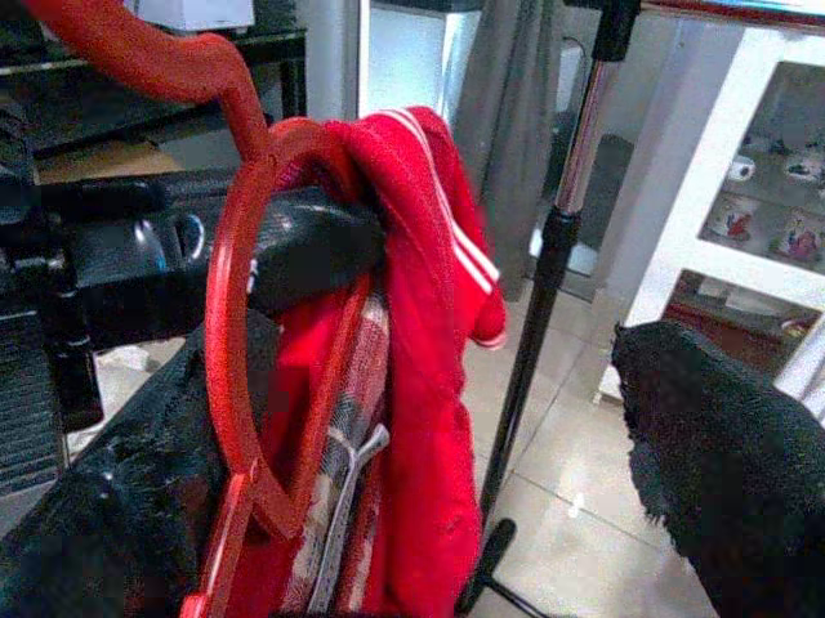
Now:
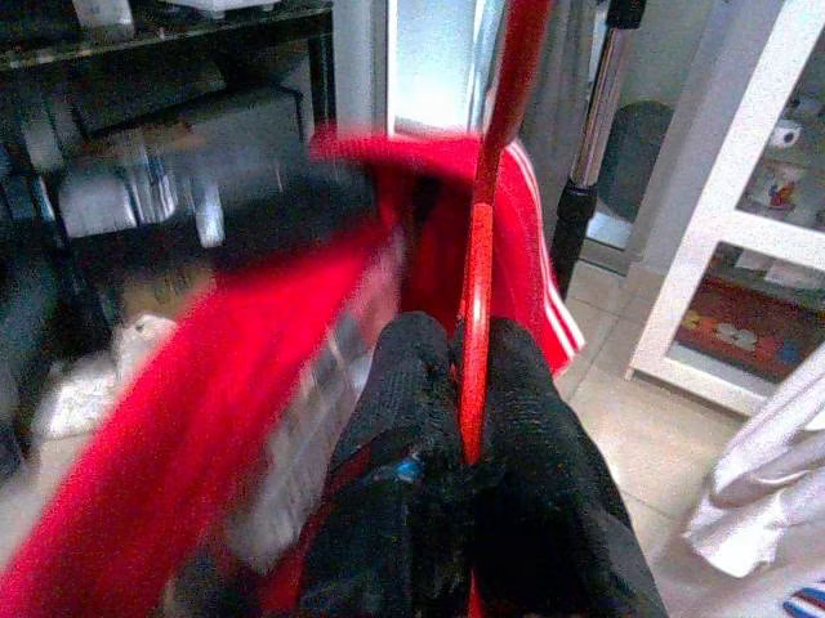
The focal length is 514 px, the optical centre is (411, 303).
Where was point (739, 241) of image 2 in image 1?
[700, 269]
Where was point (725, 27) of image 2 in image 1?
[681, 68]
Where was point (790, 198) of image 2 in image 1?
[746, 229]
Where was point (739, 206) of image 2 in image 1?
[700, 235]
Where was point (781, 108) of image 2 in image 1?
[737, 145]
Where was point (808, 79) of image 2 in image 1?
[761, 118]
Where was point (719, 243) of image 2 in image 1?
[683, 271]
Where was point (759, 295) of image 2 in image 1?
[721, 321]
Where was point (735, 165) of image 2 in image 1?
[697, 196]
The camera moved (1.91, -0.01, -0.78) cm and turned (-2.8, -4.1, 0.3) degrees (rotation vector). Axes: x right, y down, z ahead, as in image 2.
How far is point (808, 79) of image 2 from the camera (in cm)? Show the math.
In image 1: (761, 118)
Lens distortion: small
With the camera's turn undone = (761, 118) rotated by (2.8, 4.1, -0.3) degrees = (824, 76)
Disparity in x = 824 - 808 = 16 px
Pixels from centre = 824 - 411 = 413 px
Depth = (focal length * move right - pixels from centre * move ahead) / disparity = (514 * 1.91 - 413 * (-0.78)) / 16 = (981.74 - (-322.14)) / 16 = 1303.88 / 16 = 81.5 cm
